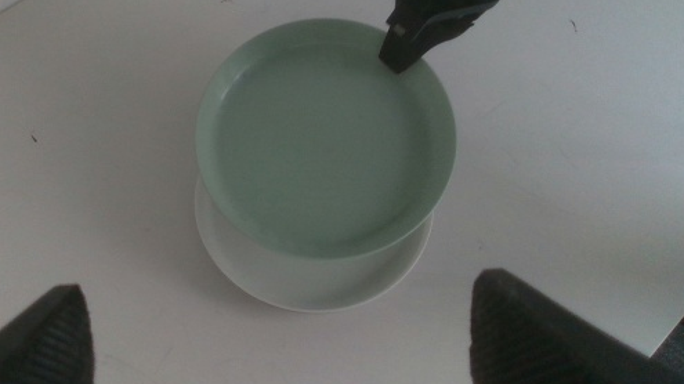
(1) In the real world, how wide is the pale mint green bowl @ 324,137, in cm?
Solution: Around 17.8 centimetres.
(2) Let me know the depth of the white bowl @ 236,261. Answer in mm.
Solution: Around 486 millimetres.
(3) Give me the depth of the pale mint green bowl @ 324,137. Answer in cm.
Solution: Around 45.7 centimetres.
